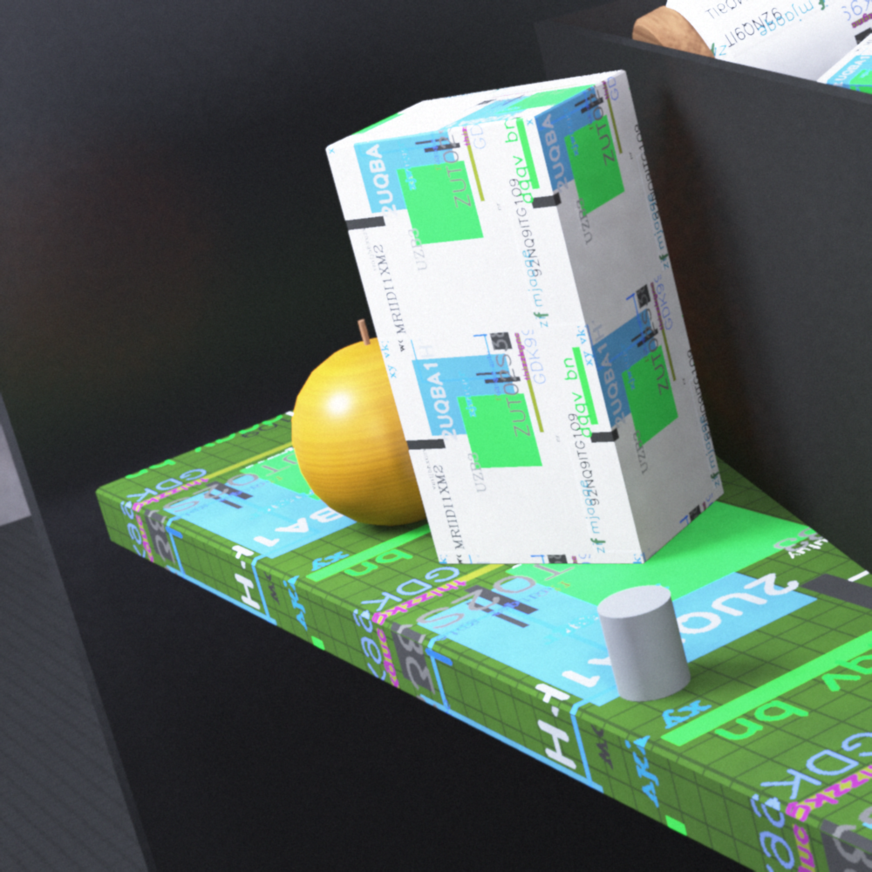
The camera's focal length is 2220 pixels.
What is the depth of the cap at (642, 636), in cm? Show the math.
Physical size ≈ 3.6 cm
Edge pixels: (630, 588), (658, 699)
Size in pixels = √((658 - 630)² + (699 - 588)²) = 114 px
Depth = focal length × physical size / size in pixels = 2220 × 3.6 / 114 = 70.1 cm
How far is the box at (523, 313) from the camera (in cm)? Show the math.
Physical size ≈ 17.9 cm
Edge pixels: (472, 94), (581, 563)
Size in pixels = √((581 - 472)² + (563 - 94)²) = 481 px
Depth = focal length × physical size / size in pixels = 2220 × 17.9 / 481 = 82.6 cm
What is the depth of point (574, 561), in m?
0.818
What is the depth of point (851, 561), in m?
0.755
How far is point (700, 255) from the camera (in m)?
0.827
